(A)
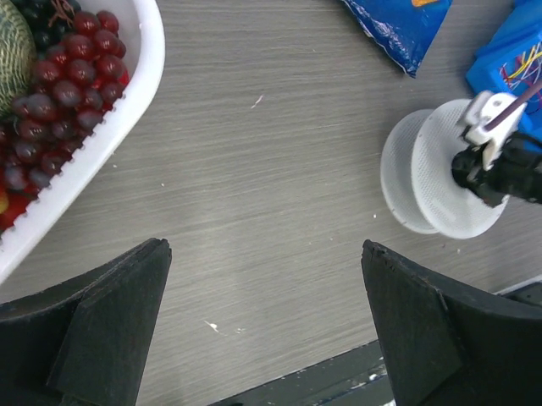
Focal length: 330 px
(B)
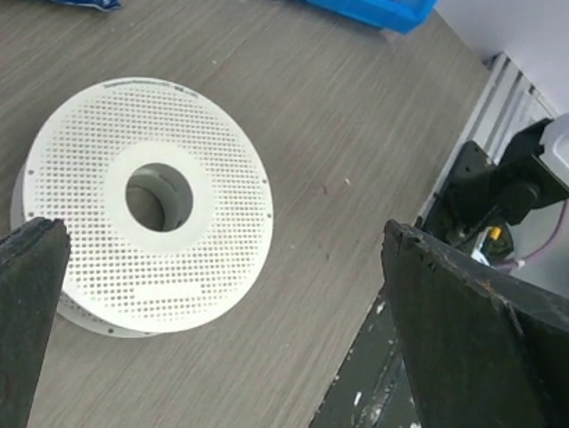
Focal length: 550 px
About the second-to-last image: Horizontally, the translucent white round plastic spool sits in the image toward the right.
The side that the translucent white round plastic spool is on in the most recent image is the left.
